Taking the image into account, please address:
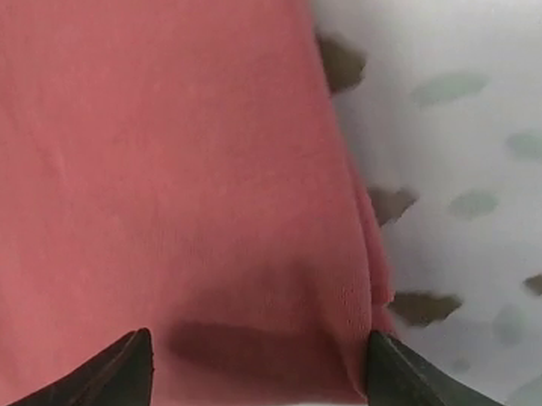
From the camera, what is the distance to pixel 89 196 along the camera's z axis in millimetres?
177

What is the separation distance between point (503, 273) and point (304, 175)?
57mm

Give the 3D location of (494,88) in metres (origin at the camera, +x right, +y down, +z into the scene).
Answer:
(0.052, -0.026, 0.143)

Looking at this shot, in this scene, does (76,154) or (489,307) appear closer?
(489,307)

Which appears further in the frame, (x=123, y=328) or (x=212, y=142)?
(x=123, y=328)

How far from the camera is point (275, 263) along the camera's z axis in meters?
0.155

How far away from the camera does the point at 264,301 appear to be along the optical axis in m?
0.158

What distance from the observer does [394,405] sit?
115 mm

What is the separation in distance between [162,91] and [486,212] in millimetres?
88

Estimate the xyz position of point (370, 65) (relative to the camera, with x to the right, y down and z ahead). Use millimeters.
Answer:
(25, -34, 152)

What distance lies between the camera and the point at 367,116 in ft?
0.510

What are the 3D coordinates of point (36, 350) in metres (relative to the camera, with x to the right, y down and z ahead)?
(-0.081, 0.051, 0.200)

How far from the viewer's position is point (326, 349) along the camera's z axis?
15.3 centimetres

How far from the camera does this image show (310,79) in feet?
0.477

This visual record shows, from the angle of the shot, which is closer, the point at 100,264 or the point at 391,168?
the point at 391,168

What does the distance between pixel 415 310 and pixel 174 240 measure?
0.228ft

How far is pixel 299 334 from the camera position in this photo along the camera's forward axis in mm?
155

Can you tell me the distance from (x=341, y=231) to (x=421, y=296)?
0.107 ft

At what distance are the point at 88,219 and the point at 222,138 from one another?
5.3 cm

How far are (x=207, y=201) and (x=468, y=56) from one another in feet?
0.240

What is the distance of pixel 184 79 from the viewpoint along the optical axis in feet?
0.510
